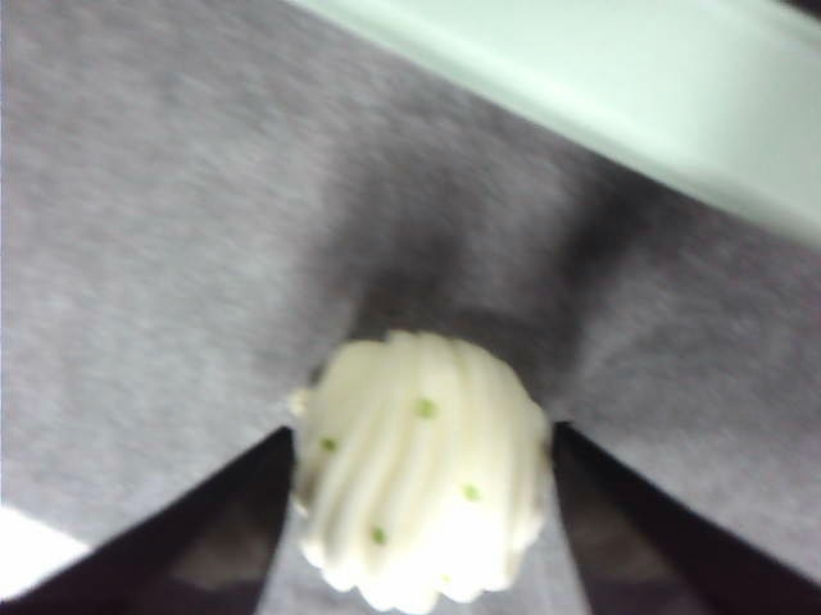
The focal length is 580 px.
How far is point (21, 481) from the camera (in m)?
0.150
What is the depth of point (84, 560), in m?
0.075
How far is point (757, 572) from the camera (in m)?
0.070
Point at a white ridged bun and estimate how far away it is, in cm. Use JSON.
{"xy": [422, 484], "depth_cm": 9.7}
